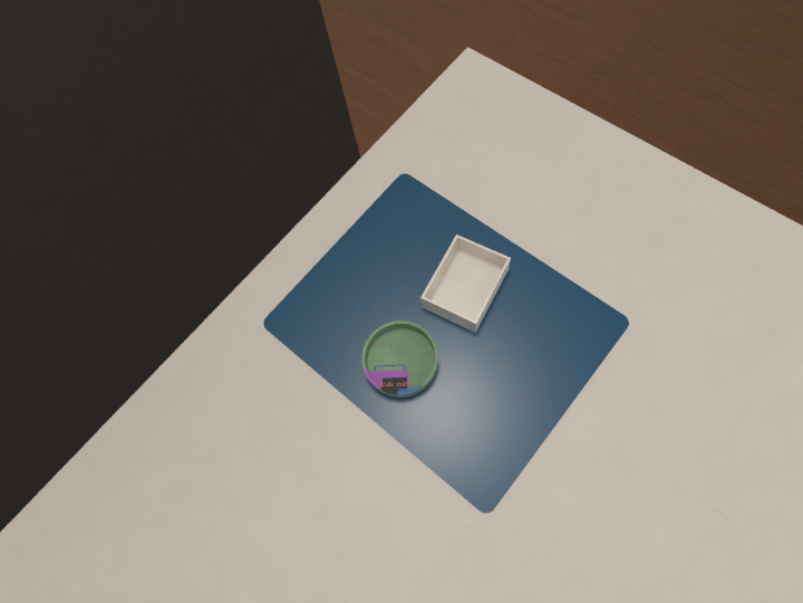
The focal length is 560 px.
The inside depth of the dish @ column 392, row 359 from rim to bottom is 1.3 centimetres.
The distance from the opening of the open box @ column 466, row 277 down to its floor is 2.5 centimetres.
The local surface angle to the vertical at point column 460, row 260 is 89 deg.
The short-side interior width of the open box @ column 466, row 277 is 5.8 centimetres.
